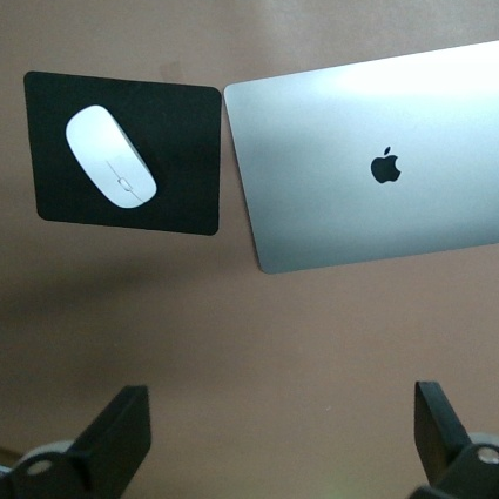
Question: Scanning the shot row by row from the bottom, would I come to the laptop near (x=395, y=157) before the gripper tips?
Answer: No.

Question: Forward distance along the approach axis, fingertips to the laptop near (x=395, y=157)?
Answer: About 323 millimeters.

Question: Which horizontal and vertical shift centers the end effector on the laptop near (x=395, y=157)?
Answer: 95 millimeters to the right and 102 millimeters up.

